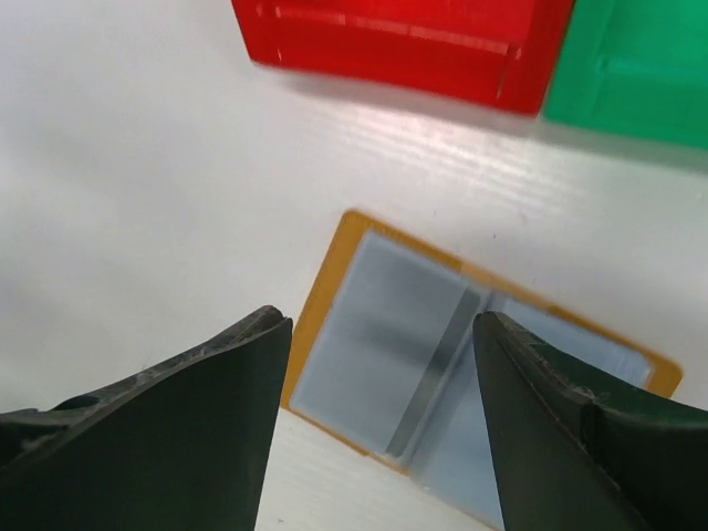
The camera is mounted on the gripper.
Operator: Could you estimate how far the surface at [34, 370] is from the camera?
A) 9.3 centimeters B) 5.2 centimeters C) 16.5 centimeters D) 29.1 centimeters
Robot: D)
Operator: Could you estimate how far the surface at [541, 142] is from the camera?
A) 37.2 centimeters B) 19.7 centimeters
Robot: B)
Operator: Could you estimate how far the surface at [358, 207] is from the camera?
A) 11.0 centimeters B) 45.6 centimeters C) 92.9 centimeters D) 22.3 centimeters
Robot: D)
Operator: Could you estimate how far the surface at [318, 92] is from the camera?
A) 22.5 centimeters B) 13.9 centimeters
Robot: A)
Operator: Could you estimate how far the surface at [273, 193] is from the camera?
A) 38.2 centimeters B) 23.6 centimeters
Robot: B)
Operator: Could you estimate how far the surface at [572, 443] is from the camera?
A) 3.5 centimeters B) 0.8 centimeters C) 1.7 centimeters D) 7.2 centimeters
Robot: D)
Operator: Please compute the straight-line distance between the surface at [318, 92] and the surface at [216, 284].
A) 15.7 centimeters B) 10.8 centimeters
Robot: B)
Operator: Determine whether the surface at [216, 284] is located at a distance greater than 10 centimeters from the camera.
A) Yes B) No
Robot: A)
